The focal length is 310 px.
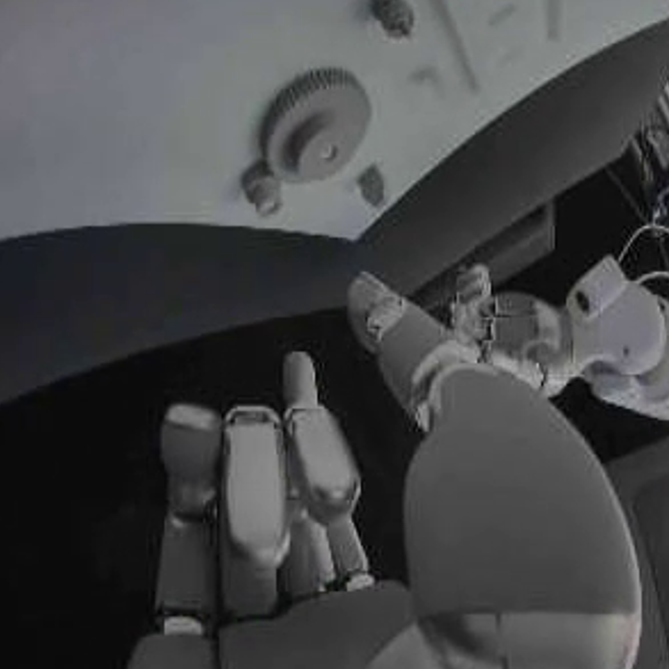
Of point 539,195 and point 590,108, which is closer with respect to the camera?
point 590,108

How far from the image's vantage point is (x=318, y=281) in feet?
1.268

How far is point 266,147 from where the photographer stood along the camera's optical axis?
0.491 ft

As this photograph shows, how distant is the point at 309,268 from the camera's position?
33.6 cm

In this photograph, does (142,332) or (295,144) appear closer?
(295,144)

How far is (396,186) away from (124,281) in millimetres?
222

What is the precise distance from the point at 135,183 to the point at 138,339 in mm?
149

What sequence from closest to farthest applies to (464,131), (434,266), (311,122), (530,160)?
(311,122) < (464,131) < (530,160) < (434,266)

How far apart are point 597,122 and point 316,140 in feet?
1.318

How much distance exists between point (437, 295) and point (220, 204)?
996 mm

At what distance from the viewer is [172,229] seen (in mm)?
171

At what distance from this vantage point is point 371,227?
0.324 metres

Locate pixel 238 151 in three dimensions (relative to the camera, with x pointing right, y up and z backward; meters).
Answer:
(-0.050, 0.076, -0.150)

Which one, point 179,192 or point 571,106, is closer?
point 179,192

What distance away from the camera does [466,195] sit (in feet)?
1.189

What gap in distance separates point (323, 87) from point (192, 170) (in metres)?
0.069

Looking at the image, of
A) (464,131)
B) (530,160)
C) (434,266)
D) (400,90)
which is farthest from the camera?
(434,266)

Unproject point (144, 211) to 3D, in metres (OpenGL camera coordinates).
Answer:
(-0.098, 0.054, -0.143)

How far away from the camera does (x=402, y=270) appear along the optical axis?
54.8cm

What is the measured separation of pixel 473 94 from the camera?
0.187 meters

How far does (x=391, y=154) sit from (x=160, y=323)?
0.702ft

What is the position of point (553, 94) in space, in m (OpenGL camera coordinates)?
(0.190, 0.190, -0.214)

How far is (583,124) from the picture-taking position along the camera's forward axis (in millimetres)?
283
